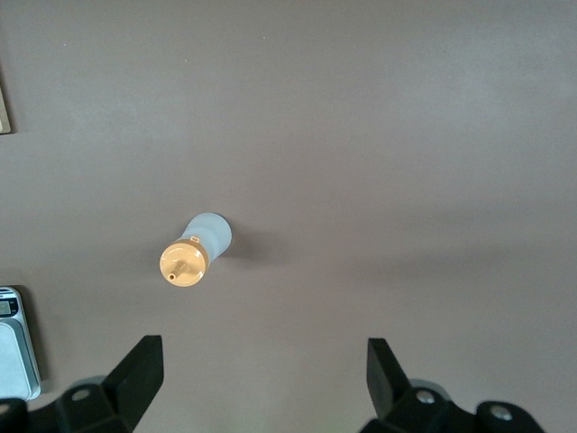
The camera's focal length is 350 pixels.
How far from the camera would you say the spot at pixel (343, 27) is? It's roughly 49.5 cm from the lens.
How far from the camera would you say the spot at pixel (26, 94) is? It's roughly 51.8 cm from the lens.
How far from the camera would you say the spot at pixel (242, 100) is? It's roughly 51.6 cm from the lens.
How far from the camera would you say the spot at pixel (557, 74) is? It's roughly 50.5 cm from the lens.
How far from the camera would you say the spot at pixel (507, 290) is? It's roughly 57.1 cm from the lens.
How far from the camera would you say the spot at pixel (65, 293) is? It's roughly 58.0 cm from the lens.
